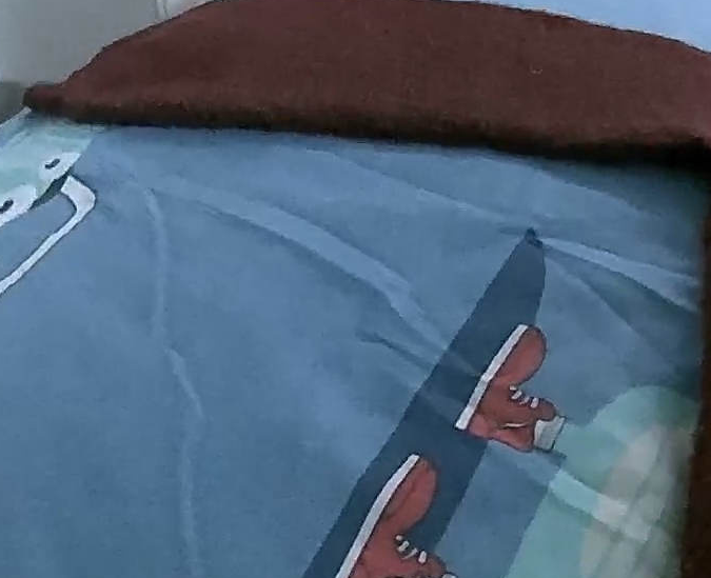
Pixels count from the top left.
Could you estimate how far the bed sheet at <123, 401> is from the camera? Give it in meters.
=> About 0.20 meters.
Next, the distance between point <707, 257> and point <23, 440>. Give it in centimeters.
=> 25 centimeters
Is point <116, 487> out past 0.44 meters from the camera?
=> no
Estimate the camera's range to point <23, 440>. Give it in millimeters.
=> Maybe 194 millimeters.
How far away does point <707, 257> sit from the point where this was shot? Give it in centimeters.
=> Roughly 22 centimeters.
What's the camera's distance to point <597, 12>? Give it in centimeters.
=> I'd estimate 37 centimeters.
